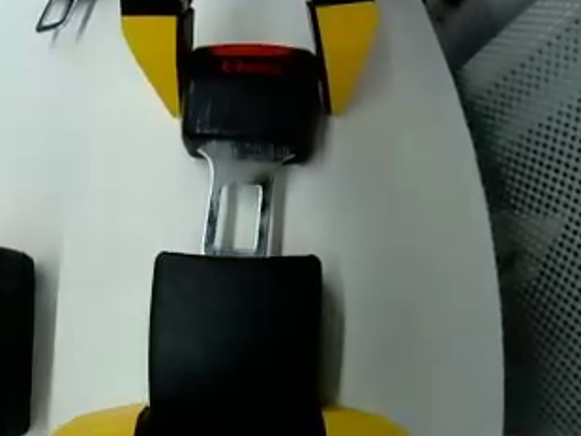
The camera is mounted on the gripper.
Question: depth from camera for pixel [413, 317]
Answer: Looks like 13.7 cm.

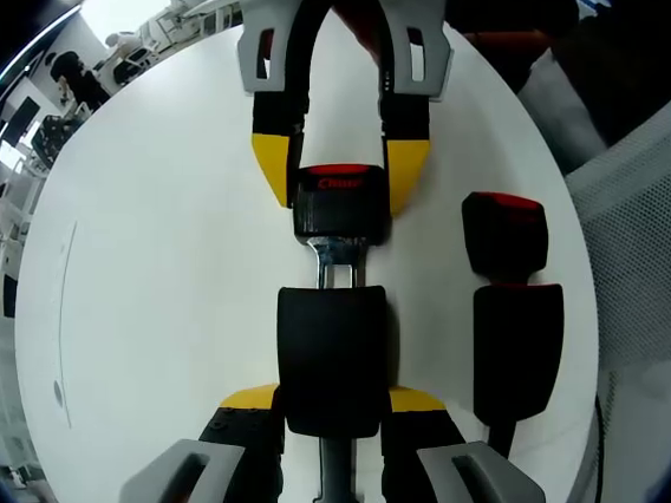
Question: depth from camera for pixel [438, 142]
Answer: Looks like 16.6 cm.

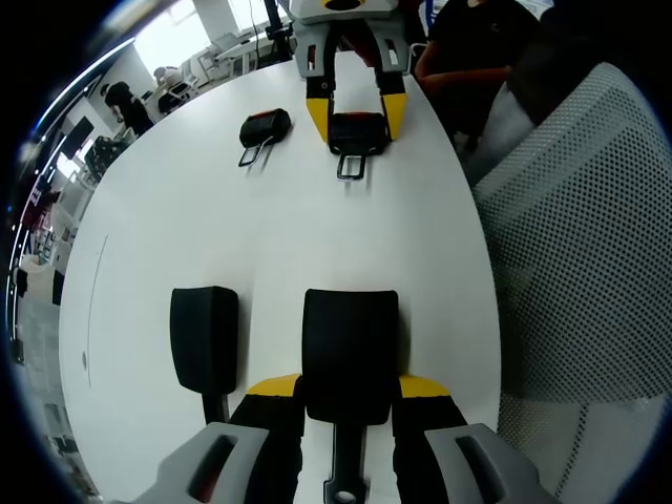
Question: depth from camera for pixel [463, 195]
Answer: Looks like 15.8 cm.

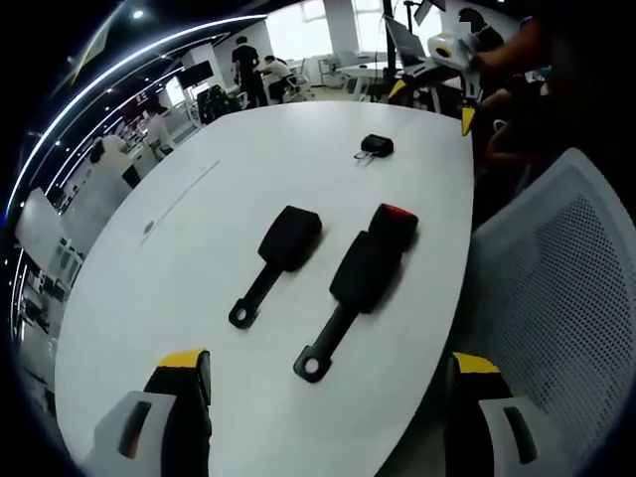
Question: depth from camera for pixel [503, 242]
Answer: Looks like 17.6 cm.

